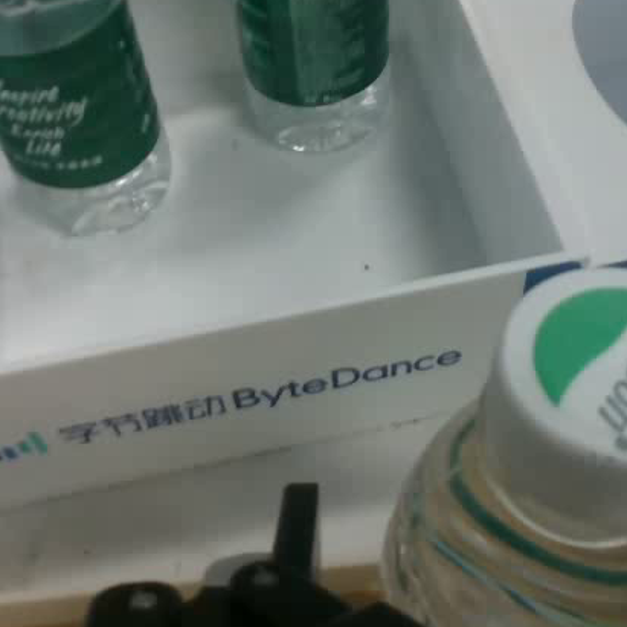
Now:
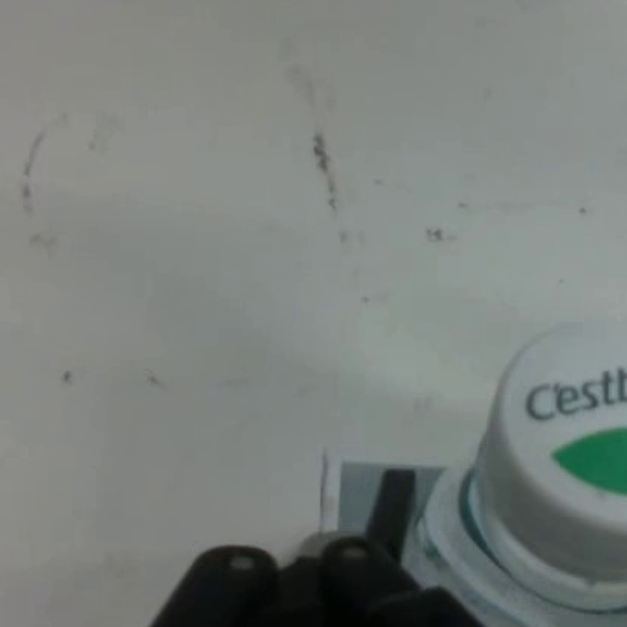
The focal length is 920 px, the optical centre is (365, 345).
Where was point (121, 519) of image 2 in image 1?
out of view
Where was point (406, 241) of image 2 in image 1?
out of view
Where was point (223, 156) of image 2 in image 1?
out of view
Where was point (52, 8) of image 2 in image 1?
out of view
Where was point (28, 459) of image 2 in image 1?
out of view
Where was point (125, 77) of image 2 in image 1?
out of view
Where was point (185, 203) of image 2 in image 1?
out of view
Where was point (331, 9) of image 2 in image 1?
out of view
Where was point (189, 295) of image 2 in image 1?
out of view
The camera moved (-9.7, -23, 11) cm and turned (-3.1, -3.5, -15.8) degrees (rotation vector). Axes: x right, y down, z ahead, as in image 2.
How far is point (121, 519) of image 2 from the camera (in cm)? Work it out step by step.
Same point in image 1: out of view, so can't triangulate
Depth by eye ≈ 30.4 cm
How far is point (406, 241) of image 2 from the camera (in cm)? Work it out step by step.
Same point in image 1: out of view, so can't triangulate
Depth by eye ≈ 36.1 cm
